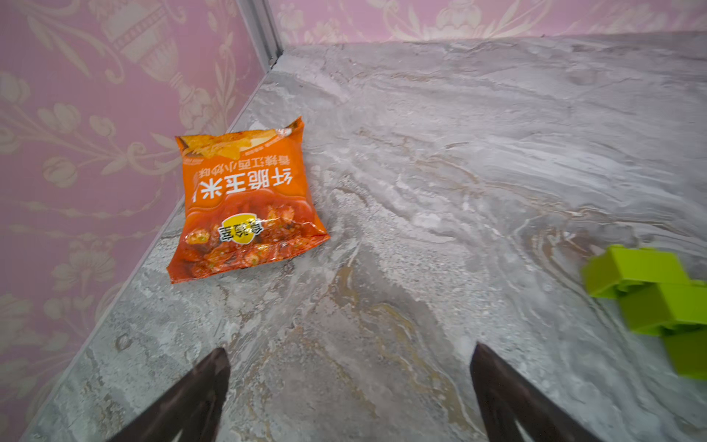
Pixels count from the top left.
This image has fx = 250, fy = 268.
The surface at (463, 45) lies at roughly 35.6 cm from the camera.
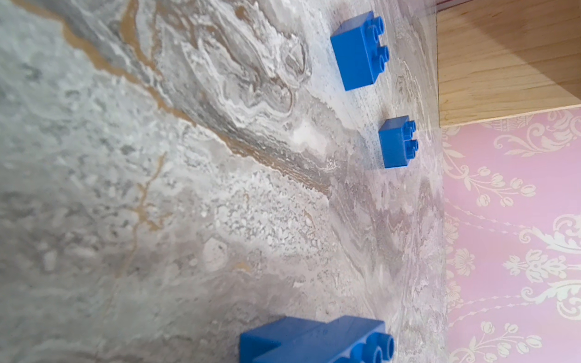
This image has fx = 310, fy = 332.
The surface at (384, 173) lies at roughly 26.6 cm from the camera.
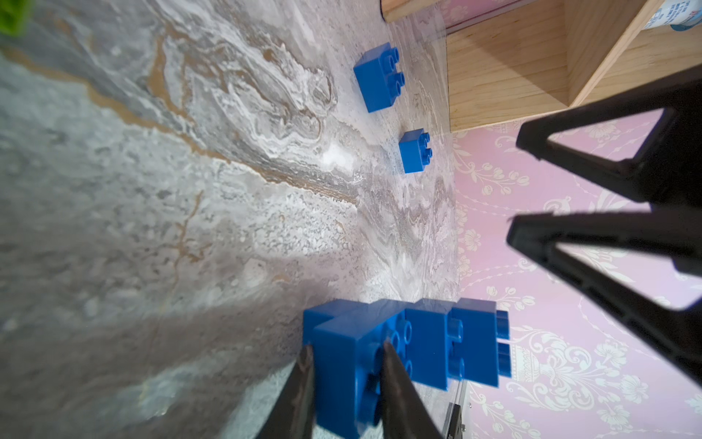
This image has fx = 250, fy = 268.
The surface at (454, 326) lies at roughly 11.6 cm from the camera.
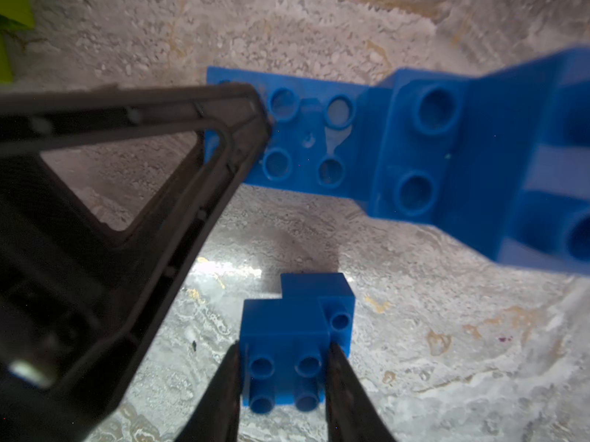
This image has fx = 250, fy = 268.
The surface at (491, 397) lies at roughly 15.9 cm from the camera.
